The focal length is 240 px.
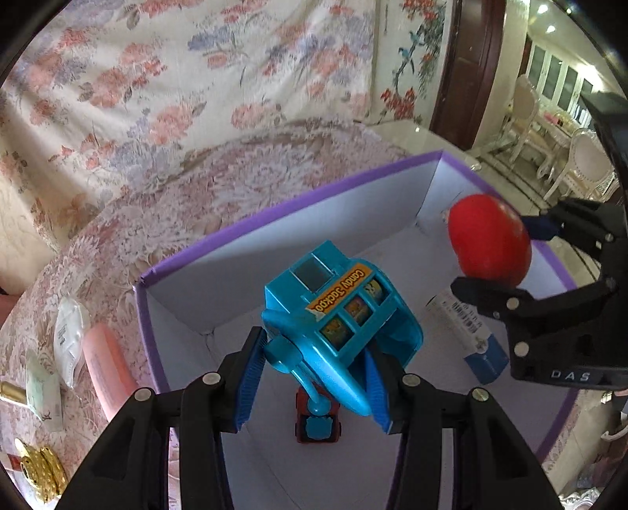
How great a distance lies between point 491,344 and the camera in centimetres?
18.1

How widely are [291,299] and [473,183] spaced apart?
8.33 inches

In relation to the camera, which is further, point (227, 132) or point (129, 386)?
point (227, 132)

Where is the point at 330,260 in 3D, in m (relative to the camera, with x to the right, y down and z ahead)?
(0.010, -0.005, 0.117)

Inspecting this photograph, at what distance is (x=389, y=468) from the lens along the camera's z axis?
0.151 m

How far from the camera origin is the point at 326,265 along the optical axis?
0.115 m

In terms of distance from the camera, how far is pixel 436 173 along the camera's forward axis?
0.721 feet

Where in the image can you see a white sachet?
(69, 337)

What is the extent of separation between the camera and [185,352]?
0.500 ft

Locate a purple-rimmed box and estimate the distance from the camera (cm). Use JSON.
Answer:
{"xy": [275, 208], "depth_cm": 15.4}

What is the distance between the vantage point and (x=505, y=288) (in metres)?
0.095

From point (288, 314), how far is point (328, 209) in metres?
0.105

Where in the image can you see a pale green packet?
(41, 388)

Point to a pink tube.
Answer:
(106, 369)

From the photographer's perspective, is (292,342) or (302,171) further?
(302,171)

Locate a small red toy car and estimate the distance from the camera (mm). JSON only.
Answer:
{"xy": [318, 424], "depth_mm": 148}

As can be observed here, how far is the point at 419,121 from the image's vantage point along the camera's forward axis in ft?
3.577

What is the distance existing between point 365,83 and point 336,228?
85.3 centimetres

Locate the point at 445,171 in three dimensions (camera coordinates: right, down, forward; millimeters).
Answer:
(142, -104, 209)

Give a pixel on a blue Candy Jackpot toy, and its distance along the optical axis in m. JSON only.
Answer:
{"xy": [342, 314], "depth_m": 0.098}

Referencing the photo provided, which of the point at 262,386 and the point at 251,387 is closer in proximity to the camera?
the point at 251,387

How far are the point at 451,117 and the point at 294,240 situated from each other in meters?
1.762

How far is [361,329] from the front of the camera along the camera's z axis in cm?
9.9
